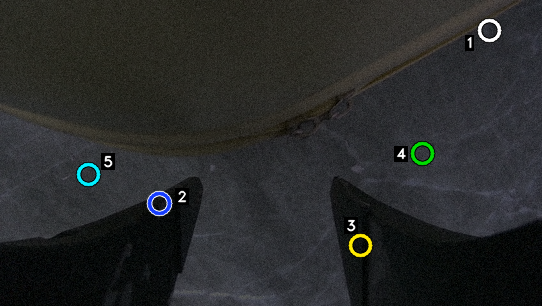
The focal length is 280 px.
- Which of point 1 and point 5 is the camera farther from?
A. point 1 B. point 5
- A
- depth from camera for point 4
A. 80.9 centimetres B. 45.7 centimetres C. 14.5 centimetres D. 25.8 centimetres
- D
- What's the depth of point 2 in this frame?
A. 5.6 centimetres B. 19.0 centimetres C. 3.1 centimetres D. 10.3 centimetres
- D
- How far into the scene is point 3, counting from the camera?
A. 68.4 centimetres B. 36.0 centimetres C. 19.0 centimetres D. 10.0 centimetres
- D
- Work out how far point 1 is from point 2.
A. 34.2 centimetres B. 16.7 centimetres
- A
